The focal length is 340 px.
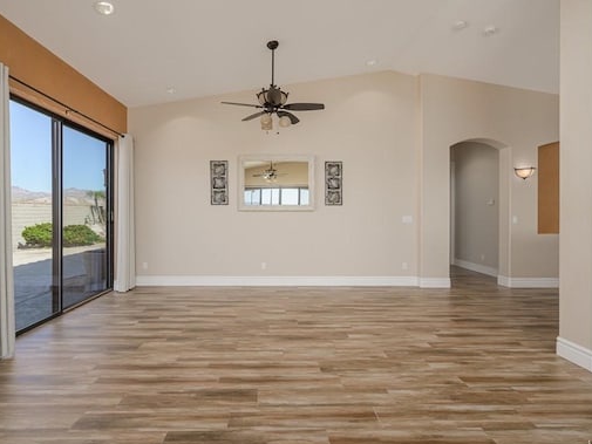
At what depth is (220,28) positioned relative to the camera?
3.90 meters

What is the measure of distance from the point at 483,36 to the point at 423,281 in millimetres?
3908

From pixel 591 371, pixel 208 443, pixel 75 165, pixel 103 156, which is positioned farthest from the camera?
pixel 103 156

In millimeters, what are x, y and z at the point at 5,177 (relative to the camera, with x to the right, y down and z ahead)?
(-2647, -406, 2939)

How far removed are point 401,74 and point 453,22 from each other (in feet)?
5.61

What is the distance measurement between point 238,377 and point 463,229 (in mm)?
7473

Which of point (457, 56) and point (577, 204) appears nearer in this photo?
point (577, 204)

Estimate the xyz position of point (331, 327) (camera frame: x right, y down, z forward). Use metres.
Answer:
(0.40, 1.22, 4.00)

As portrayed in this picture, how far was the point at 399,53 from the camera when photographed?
5482 mm

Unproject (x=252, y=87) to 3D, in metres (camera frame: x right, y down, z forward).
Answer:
(-0.79, -2.43, 5.98)

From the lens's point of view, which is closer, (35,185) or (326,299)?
(35,185)

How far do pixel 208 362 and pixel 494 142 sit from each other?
6163mm

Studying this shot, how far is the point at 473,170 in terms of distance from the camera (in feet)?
26.5

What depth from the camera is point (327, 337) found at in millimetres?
3653

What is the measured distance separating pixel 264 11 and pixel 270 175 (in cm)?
294

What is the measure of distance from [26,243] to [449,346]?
4727 mm

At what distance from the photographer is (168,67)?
467 cm

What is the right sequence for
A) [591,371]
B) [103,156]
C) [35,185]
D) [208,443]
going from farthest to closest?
[103,156]
[35,185]
[591,371]
[208,443]

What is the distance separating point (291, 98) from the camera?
6.13 m

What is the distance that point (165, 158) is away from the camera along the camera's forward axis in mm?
6095

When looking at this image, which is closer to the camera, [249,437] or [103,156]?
[249,437]

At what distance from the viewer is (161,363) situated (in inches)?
116

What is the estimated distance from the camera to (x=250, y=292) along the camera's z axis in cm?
573
